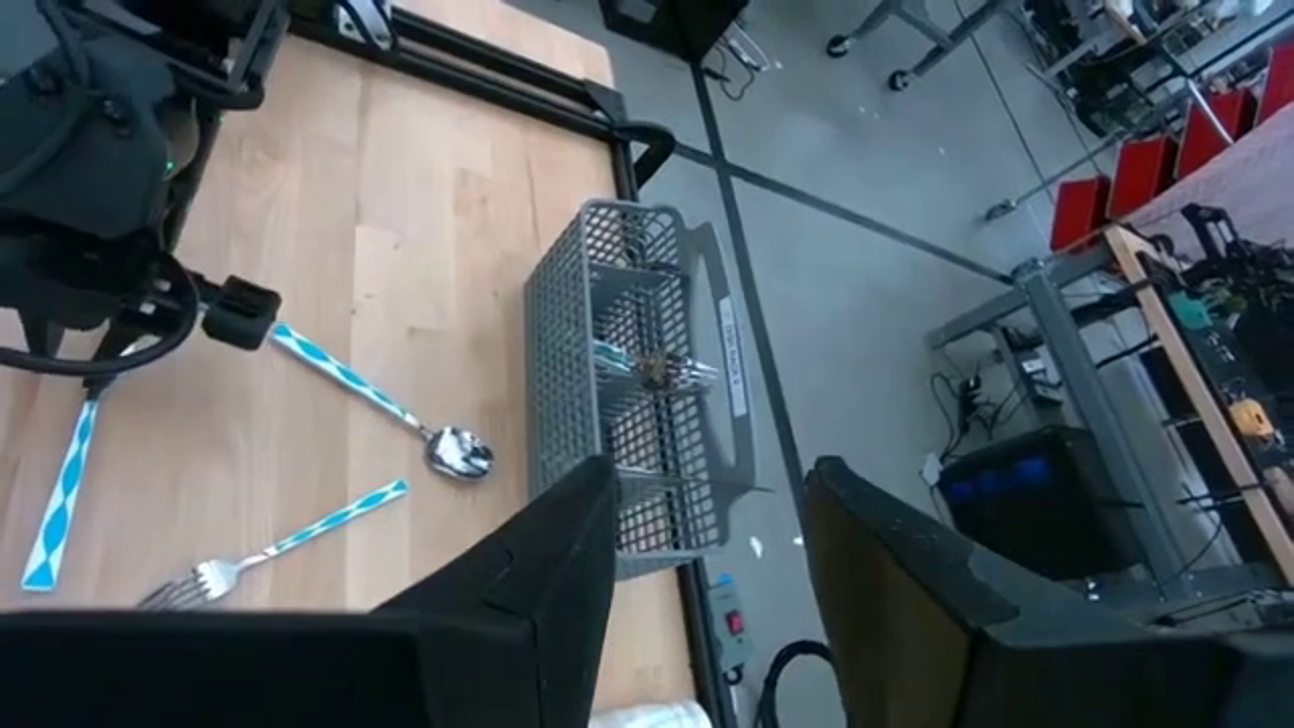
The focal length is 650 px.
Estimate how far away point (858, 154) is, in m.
3.28
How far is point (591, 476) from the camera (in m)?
0.09
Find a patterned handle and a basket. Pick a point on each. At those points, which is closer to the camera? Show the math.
Patterned handle: at (55, 524), depth ≈ 39.0 cm
Basket: at (609, 286), depth ≈ 60.0 cm
Depths: 39.0 < 60.0
Closer to the camera: patterned handle
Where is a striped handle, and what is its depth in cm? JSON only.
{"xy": [389, 494], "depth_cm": 50.7}
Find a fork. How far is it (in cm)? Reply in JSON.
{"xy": [209, 583], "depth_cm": 41.7}
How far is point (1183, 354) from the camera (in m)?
2.04
